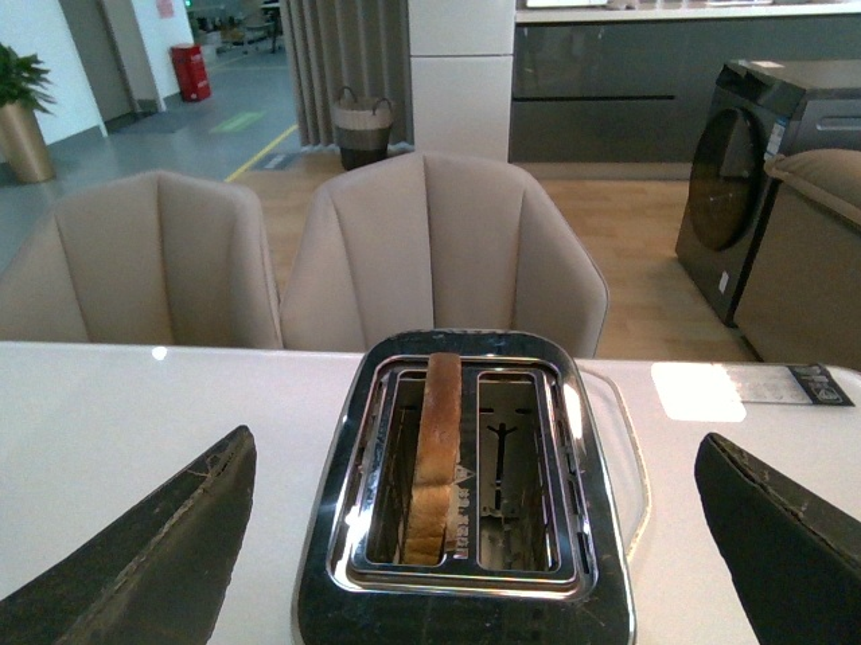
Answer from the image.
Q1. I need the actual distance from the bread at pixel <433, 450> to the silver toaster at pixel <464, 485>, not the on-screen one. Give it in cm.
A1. 3.7

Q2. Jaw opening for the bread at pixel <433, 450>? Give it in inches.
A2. 0.8

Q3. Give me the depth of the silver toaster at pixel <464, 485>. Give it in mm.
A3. 278

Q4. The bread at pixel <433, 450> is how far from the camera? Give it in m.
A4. 0.255

